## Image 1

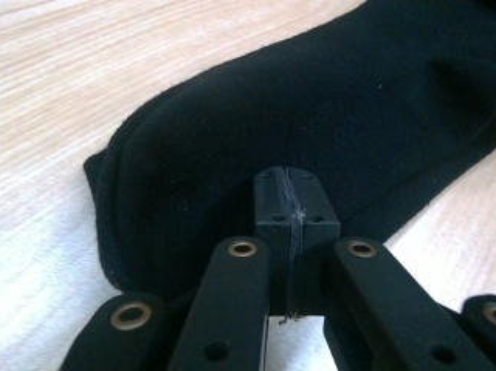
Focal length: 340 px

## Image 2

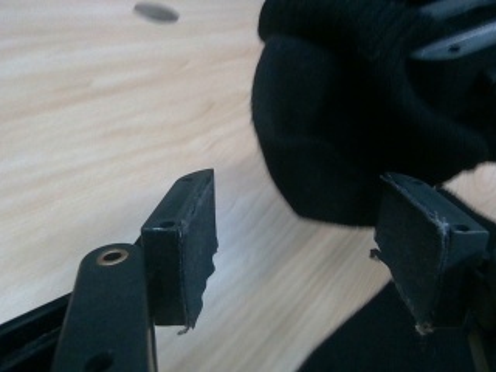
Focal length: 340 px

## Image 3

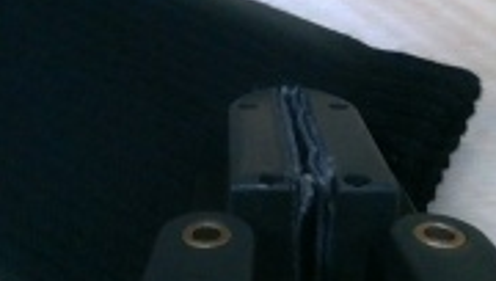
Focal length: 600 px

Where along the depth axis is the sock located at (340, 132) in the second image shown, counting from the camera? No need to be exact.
11 cm

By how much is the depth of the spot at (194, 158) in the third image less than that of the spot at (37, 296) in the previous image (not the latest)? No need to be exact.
5 cm

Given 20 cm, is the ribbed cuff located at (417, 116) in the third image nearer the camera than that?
yes

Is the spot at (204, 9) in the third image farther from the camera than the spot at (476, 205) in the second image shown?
no

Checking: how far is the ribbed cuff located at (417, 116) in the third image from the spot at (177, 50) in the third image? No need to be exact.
4 cm

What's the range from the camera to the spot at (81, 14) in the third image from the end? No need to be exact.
14 cm

